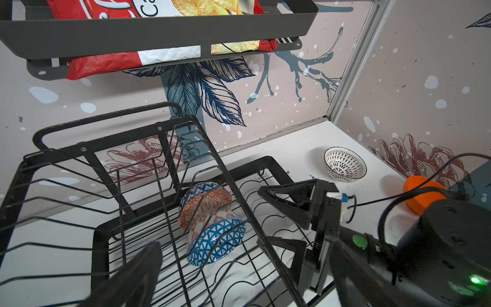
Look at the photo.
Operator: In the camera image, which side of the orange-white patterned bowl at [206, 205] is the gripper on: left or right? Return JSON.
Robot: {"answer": "right"}
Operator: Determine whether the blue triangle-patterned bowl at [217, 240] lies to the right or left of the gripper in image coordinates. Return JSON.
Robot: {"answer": "left"}
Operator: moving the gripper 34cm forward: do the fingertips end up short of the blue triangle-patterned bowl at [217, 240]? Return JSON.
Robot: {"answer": false}
